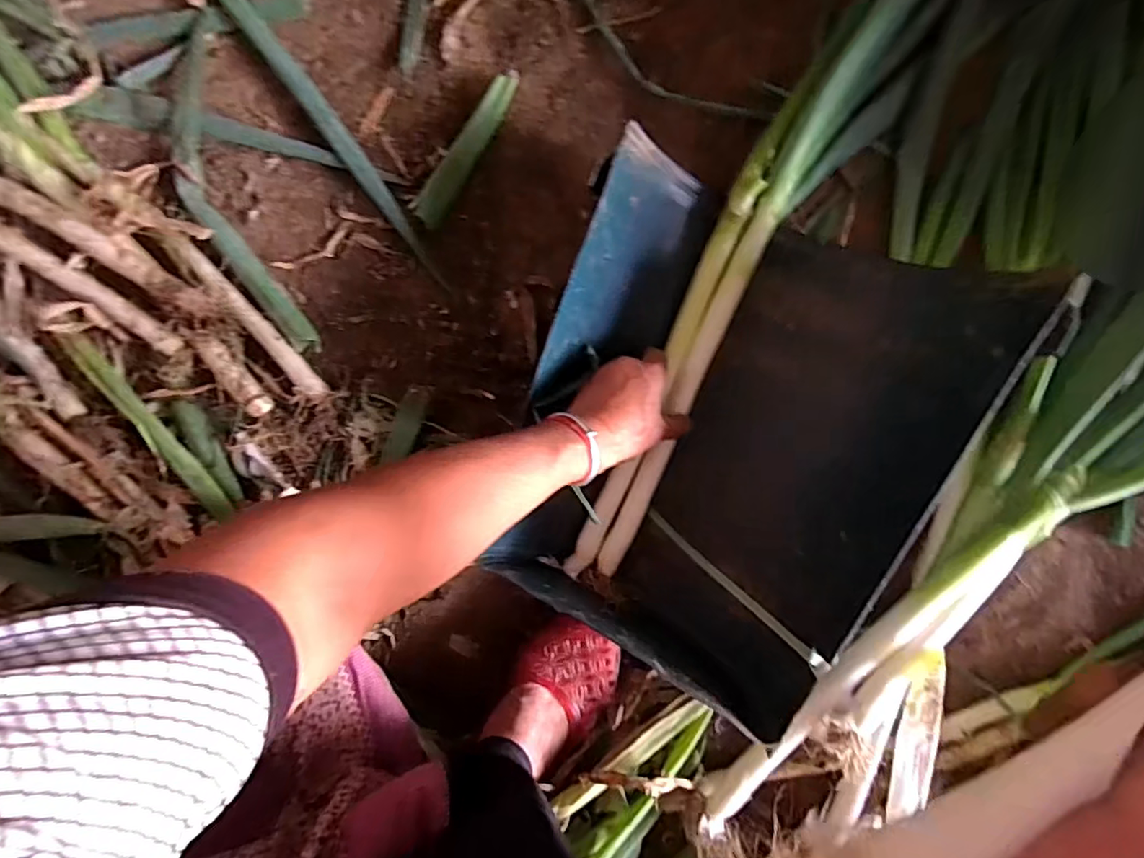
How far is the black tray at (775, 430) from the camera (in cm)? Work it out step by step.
Opposite edges: (935, 268), (755, 742)
Physical span ≈ 39.3 cm
Apparent span = √((935 - 755)² + (742 - 268)²) = 507 px
Focal length ≈ 570 px
Depth = focal length · physical span / apparent span = 570 · 39.3 / 507 = 44.2 cm
